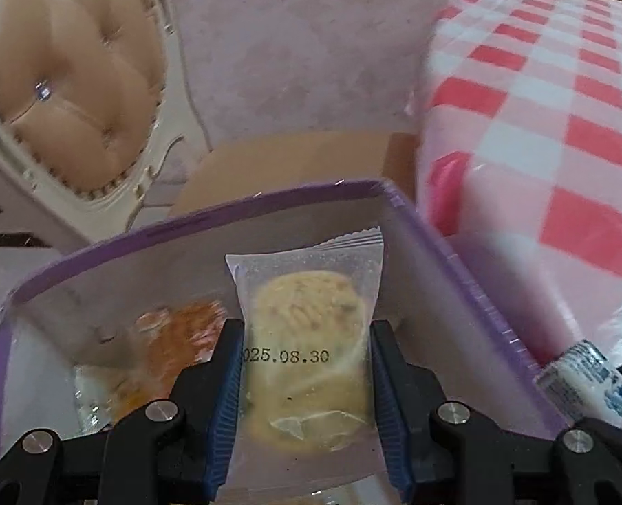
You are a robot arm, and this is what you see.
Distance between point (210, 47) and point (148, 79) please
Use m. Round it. 0.53 m
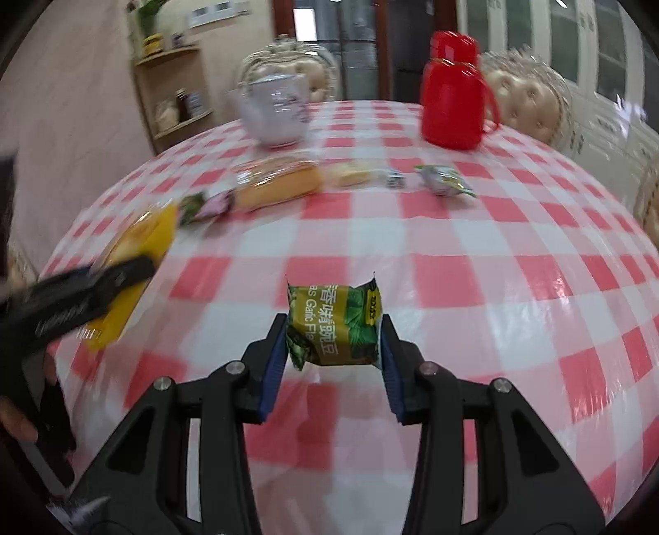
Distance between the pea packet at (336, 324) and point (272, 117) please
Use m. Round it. 0.41 m
